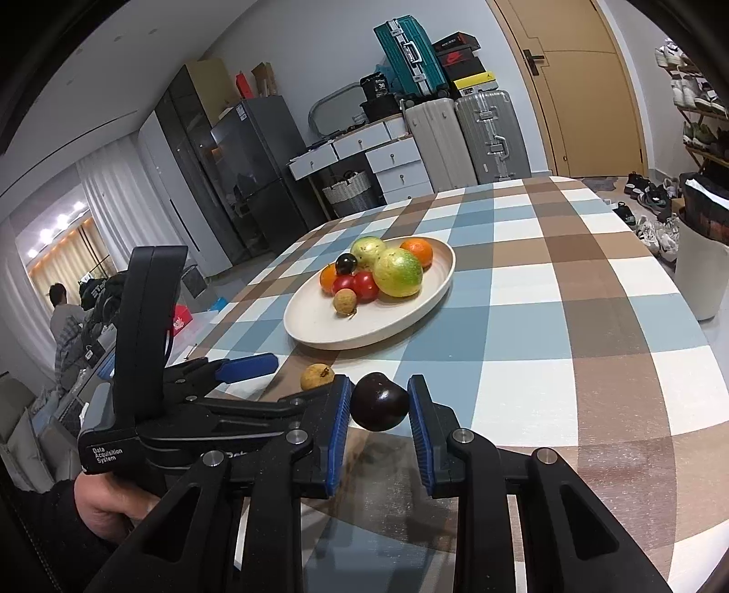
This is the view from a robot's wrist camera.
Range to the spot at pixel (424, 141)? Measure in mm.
1478
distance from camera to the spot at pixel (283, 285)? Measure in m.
0.477
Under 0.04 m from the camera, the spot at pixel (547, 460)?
no
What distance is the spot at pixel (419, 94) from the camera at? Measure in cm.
131.7
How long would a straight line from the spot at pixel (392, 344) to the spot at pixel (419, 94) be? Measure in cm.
177.5
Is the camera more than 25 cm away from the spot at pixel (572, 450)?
no
